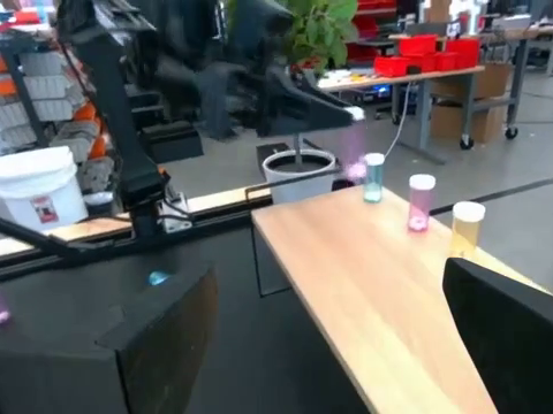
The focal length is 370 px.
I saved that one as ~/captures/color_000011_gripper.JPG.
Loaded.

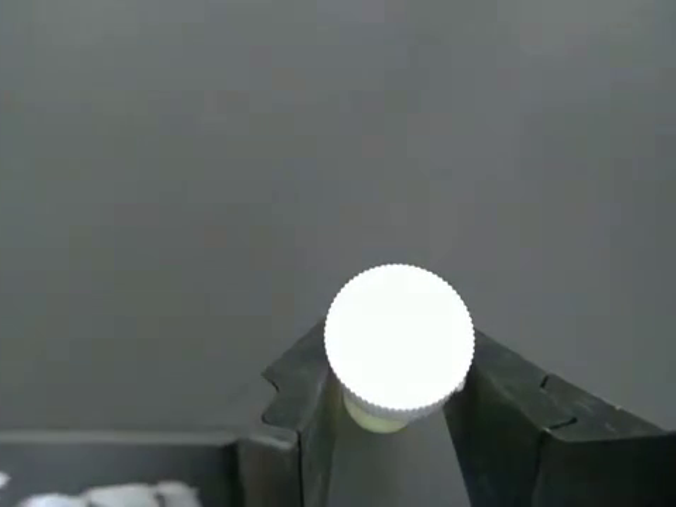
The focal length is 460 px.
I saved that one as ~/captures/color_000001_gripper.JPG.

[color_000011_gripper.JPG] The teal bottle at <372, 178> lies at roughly 49.0cm from the camera.
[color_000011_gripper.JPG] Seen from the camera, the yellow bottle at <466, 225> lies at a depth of 33.4cm.
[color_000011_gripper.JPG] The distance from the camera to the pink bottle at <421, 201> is 40.7cm.
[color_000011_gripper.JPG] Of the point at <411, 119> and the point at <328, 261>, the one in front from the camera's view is the point at <328, 261>.
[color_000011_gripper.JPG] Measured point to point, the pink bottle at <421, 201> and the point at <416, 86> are 394.2cm apart.
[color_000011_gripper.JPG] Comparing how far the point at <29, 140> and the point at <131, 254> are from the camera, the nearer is the point at <131, 254>.
